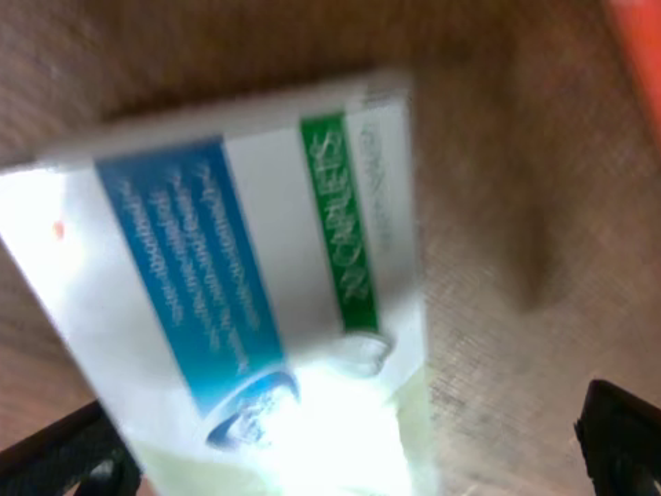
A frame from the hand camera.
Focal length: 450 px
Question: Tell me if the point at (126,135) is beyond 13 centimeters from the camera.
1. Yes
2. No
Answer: 2

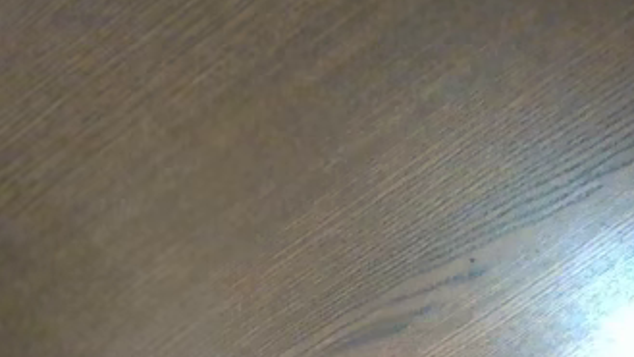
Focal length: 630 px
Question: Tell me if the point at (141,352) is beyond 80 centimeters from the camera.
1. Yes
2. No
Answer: 2

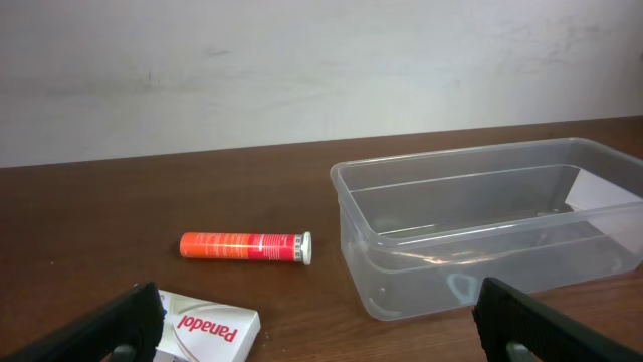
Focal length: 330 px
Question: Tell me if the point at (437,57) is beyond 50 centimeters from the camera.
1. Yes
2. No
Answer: 1

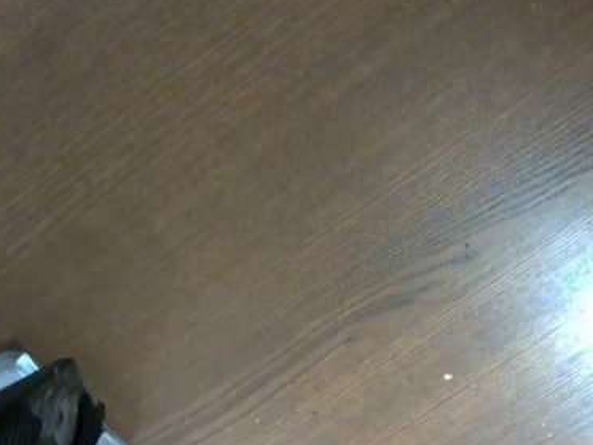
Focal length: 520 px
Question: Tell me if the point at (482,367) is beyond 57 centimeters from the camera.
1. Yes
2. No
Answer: 2

